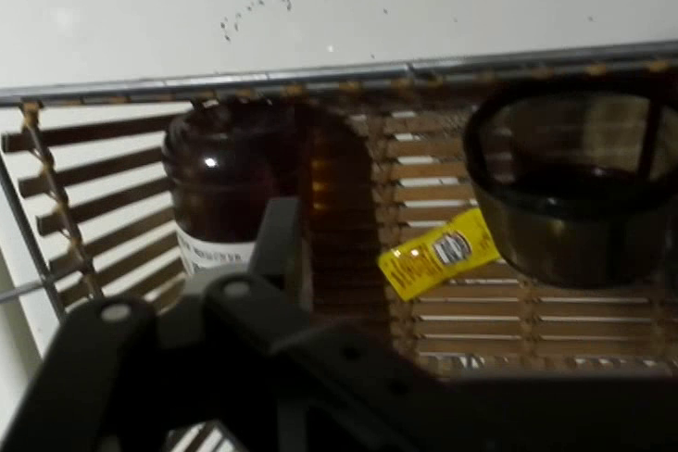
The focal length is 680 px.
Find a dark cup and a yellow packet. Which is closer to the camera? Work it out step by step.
Dark cup: pixel (581, 216), depth ≈ 25.3 cm
Yellow packet: pixel (441, 253), depth ≈ 38.4 cm
Compare the depths: 25.3 < 38.4
Answer: dark cup
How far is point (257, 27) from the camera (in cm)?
32.6
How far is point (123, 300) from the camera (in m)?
0.110
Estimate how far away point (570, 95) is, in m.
0.319
